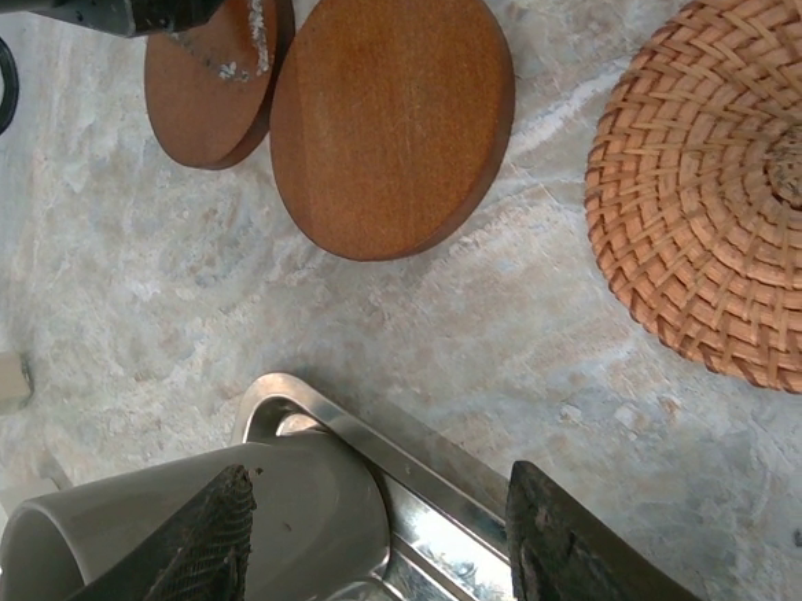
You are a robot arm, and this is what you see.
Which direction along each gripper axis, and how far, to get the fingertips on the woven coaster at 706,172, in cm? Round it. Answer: right: 9 cm / up: 4 cm / forward: 7 cm
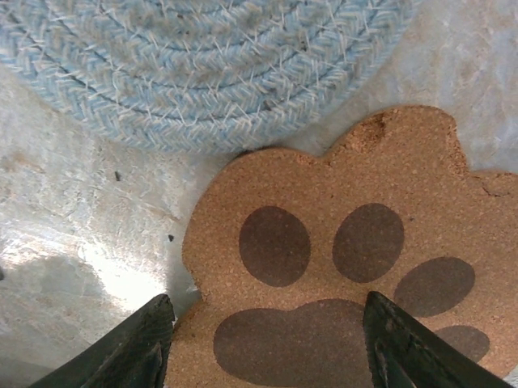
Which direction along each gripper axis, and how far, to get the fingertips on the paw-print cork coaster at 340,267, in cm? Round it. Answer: right: 2 cm / up: 1 cm / forward: 0 cm
